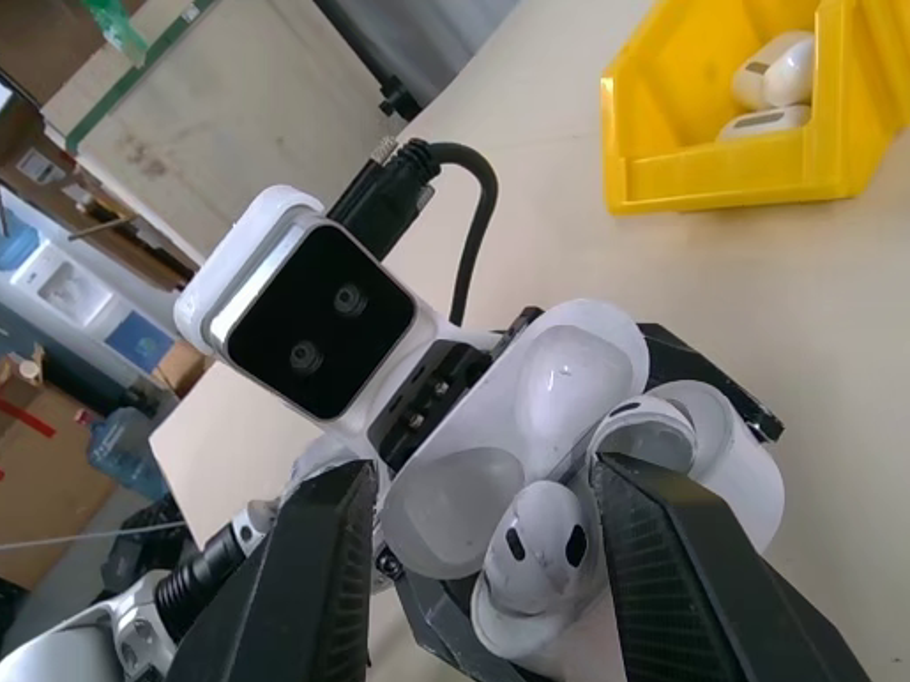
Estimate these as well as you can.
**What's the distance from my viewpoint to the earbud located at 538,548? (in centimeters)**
approx. 10.7cm

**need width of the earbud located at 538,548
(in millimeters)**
approx. 15mm

